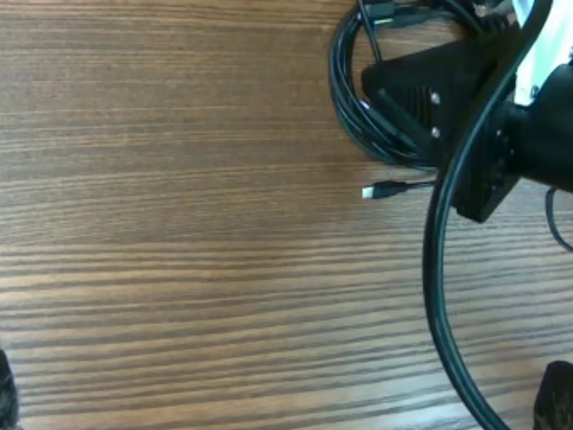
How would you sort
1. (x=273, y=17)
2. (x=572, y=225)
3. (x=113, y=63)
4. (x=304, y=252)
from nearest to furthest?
(x=113, y=63), (x=273, y=17), (x=304, y=252), (x=572, y=225)

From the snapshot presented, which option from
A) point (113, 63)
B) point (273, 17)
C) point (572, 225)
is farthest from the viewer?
point (572, 225)

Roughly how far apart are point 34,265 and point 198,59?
140mm

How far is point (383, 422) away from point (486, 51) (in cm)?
23.9

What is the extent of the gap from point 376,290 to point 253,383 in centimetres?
9.5

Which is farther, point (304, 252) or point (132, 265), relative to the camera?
point (304, 252)

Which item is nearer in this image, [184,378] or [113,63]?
[113,63]

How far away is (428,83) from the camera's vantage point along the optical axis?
0.270m

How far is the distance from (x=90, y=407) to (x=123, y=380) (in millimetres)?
22

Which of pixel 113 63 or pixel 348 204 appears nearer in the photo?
pixel 113 63

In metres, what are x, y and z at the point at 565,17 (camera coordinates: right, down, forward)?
(0.119, -0.084, 0.229)

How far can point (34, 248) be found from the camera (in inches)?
11.15

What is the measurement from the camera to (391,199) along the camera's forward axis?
1.135 ft

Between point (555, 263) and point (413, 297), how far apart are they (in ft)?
0.382

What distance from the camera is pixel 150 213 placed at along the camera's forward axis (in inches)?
11.82

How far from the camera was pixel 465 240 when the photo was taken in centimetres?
36.7

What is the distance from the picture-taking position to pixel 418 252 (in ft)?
1.169

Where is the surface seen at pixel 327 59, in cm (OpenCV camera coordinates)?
(2.5, -9.2, 32.2)

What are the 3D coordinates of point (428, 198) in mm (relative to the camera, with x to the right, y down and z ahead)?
(92, -11, 354)

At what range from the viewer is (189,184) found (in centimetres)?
30.5

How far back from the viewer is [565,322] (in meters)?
0.401

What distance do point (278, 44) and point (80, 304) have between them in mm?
182

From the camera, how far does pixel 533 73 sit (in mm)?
237
